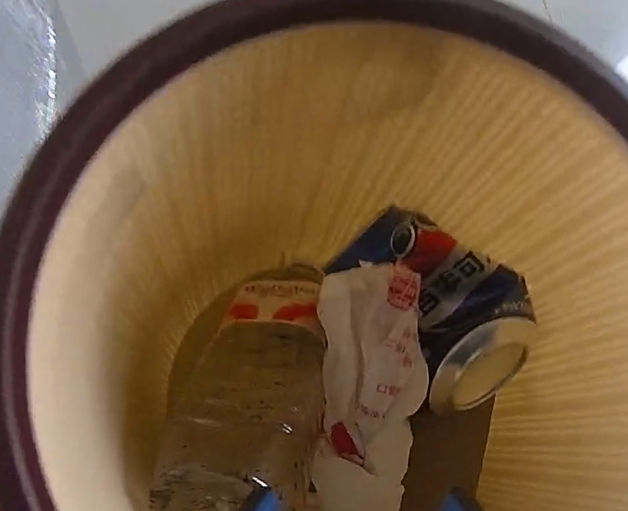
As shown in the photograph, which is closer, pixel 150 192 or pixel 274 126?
pixel 150 192

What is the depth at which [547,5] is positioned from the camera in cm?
90.2

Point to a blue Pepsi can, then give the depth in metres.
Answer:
[458,302], 0.299 metres

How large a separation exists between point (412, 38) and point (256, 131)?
2.66 inches

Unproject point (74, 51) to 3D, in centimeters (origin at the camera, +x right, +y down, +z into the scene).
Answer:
(-31.9, -28.0, 74.5)

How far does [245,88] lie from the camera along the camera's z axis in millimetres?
204

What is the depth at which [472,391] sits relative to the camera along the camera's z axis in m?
0.287

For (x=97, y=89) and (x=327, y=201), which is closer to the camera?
(x=97, y=89)

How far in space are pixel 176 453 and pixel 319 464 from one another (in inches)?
3.04

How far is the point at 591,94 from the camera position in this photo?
200mm

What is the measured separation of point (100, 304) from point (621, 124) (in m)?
0.197

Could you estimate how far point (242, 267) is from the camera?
33.9cm

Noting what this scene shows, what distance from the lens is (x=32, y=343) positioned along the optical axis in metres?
0.152

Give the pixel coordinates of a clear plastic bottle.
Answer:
[240, 409]

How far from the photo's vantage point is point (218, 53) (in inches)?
7.14

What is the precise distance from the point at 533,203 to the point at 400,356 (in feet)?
0.292

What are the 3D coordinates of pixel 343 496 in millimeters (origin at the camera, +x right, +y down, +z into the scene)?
(13, 112, 270)

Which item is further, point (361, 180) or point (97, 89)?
point (361, 180)

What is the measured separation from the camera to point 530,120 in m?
0.223
